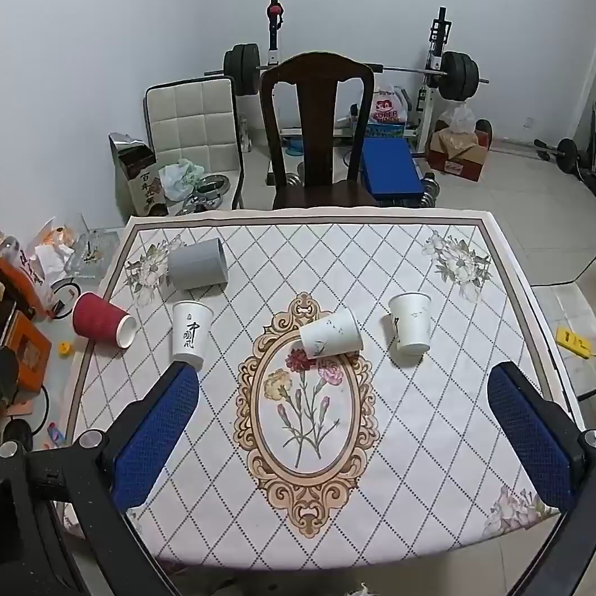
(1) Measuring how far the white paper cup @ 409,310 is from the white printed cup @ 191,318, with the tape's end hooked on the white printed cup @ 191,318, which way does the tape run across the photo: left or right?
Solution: right
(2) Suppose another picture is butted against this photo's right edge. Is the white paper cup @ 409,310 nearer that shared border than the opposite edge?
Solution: yes
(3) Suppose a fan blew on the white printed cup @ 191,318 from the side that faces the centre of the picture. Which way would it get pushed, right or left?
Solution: left
